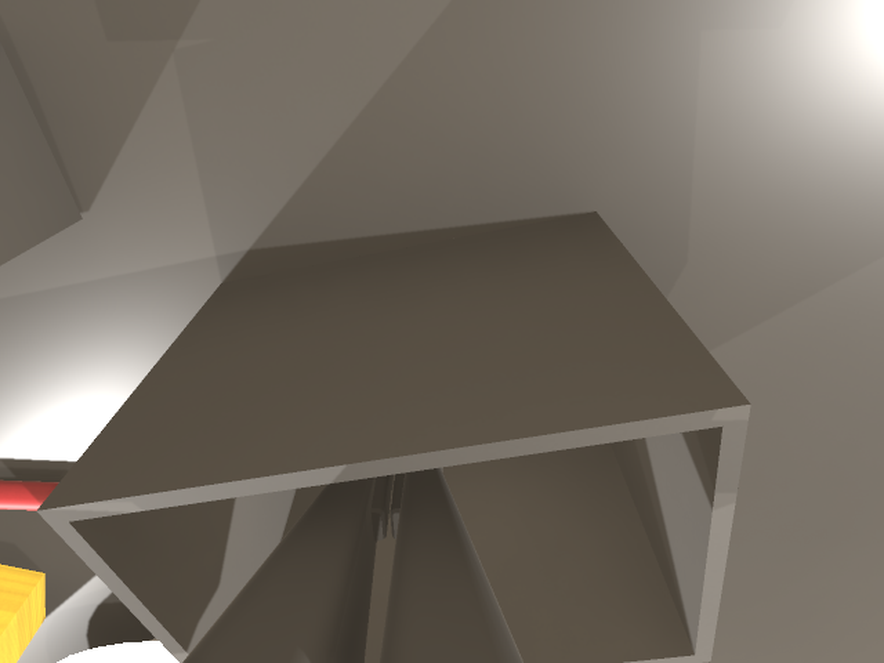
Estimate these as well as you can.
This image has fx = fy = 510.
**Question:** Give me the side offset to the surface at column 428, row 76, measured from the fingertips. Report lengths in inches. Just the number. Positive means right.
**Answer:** +0.2

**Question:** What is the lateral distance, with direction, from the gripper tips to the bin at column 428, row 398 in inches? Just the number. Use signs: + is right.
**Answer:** +0.3

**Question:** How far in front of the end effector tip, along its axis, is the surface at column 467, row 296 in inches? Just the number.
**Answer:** 0.5

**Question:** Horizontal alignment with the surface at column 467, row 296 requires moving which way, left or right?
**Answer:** right

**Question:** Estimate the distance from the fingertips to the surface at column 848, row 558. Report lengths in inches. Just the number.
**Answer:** 8.0

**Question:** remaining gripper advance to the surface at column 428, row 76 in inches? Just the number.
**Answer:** 1.8

